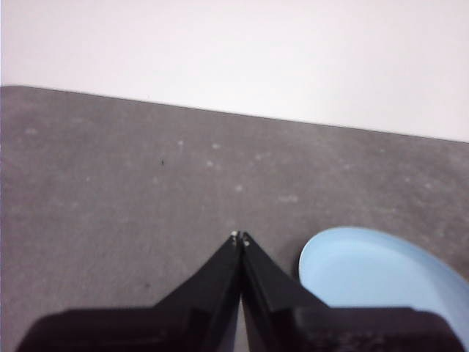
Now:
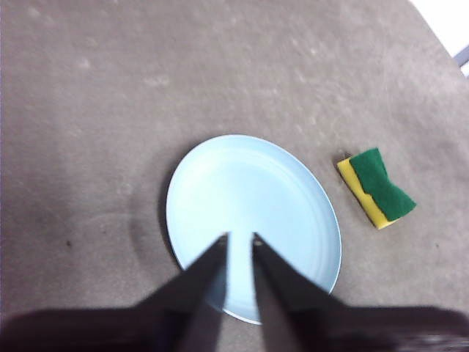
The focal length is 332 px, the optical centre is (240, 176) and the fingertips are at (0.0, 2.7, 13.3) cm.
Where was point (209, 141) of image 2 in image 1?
[332, 229]
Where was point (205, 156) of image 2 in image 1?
[330, 244]
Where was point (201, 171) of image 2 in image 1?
[327, 254]
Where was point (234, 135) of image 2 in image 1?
[356, 227]
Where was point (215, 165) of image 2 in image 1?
[340, 253]
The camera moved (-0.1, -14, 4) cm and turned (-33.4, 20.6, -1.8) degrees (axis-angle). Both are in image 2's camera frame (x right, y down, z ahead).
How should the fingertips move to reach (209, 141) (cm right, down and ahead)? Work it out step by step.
In image 1: (332, 229)
Lens distortion: small
Without the rotation = (332, 229) rotated by (33.4, -20.6, 1.8) degrees = (211, 26)
Parallax in y = 26 - 141 = -115 px
Pixels from centre = 26 - 176 = -150 px
Depth = (focal length * move down - pixels from centre * move ahead) / parallax = (332 * (-14) - (-150) * 4) / (-115) = (-4648 - (-600)) / (-115) = -4048 / (-115) = 35.2 cm
Right of the camera = (x - centre x) * depth / focal length = (209 - 240) * 35.2 / 332 = -3.3 cm
Down from the camera = (y - centre y) * depth / focal length = (141 - 176) * 35.2 / 332 = -3.7 cm
From the fingertips = (right, down, depth) - fingertips = (-3.3, -3.7, 35.2) - (0.0, 2.7, 13.3) = (-3.3, -6.4, 21.9) cm
Would the fingertips close on that exact spot? no
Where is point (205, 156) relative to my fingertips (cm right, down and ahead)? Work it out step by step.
In image 1: (330, 244)
Lens distortion: small
Without the rotation = (330, 244) rotated by (33.4, -20.6, 1.8) degrees = (207, 43)
Parallax in y = 43 - 156 = -113 px
Pixels from centre = 43 - 176 = -133 px
Depth = (focal length * move down - pixels from centre * move ahead) / parallax = (332 * (-14) - (-133) * 4) / (-113) = (-4648 - (-532)) / (-113) = -4116 / (-113) = 36.4 cm
Right of the camera = (x - centre x) * depth / focal length = (205 - 240) * 36.4 / 332 = -3.8 cm
Down from the camera = (y - centre y) * depth / focal length = (156 - 176) * 36.4 / 332 = -2.2 cm
From the fingertips = (right, down, depth) - fingertips = (-3.8, -2.2, 36.4) - (0.0, 2.7, 13.3) = (-3.8, -4.9, 23.1) cm
Would the fingertips close on that exact spot? no
